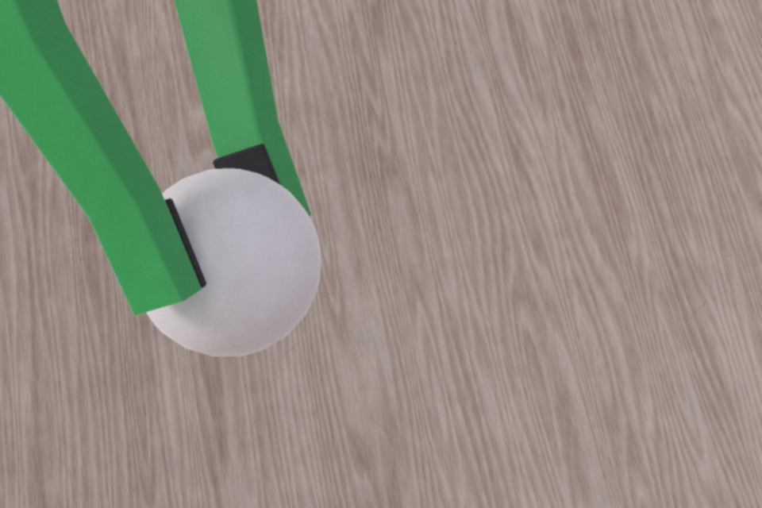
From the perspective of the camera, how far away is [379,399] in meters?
2.062

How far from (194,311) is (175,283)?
1.6 cm

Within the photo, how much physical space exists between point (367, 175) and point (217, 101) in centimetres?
167.7

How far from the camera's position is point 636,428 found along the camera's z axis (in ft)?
6.727

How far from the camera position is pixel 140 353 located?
6.849 ft

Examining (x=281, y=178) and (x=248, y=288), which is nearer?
(x=248, y=288)

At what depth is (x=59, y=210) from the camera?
7.200ft

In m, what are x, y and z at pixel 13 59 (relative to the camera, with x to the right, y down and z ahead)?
(-0.076, -0.040, 0.488)

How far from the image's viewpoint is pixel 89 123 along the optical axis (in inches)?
19.46

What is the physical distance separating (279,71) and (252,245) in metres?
1.812

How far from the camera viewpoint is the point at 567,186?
2233mm

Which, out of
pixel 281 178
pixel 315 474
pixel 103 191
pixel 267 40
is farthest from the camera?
pixel 267 40

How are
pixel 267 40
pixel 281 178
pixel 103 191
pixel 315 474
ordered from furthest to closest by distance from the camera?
pixel 267 40 → pixel 315 474 → pixel 281 178 → pixel 103 191

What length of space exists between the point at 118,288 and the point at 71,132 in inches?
64.93

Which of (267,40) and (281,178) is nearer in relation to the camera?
(281,178)

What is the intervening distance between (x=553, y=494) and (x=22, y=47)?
5.092 ft

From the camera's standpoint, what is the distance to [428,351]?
82.64 inches

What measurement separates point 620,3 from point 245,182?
1905 millimetres

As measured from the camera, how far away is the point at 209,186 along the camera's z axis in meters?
0.527

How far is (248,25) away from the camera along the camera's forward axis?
0.559 metres

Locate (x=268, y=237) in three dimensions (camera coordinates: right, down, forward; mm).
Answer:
(-25, -4, 522)

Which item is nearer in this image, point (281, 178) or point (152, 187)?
point (152, 187)

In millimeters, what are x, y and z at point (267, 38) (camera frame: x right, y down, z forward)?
(-112, -213, 2352)
